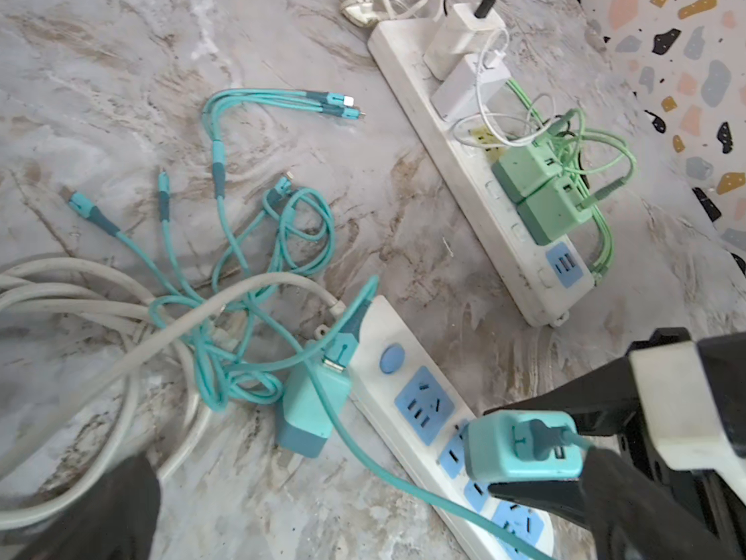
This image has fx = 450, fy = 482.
- the long power strip at (548, 278) sideways distance from gripper (centimetres): right: 15.1
- gap fingertips the teal charger plug at (521, 446) (centimetres): 12.4
- claw tip to the small power strip at (405, 396) distance (centimetres): 19.6
- the long power strip at (548, 278) offset from fingertips along pointing direction (centimetres): 26.1
